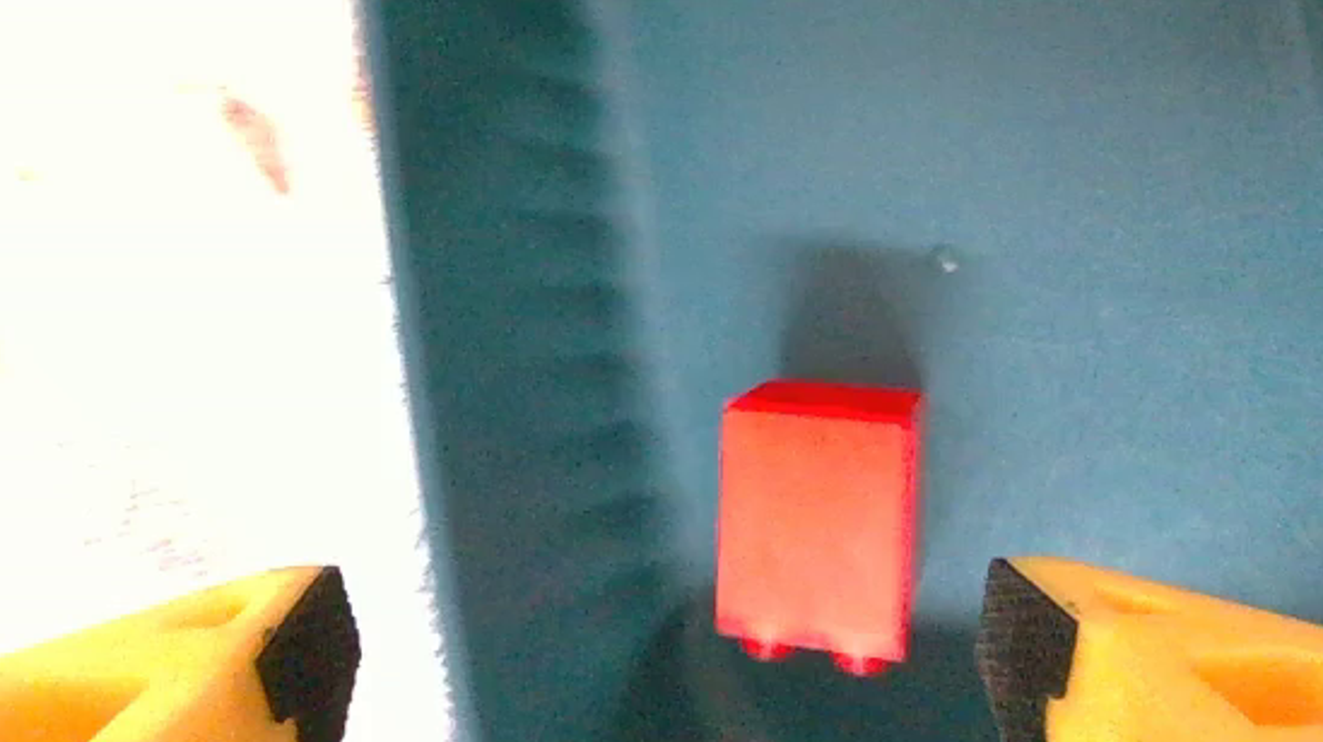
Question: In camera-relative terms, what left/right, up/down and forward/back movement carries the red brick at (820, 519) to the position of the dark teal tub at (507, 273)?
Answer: 5.8 cm left; 4.1 cm up; 3.0 cm forward

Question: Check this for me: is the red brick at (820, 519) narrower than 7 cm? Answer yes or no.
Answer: yes

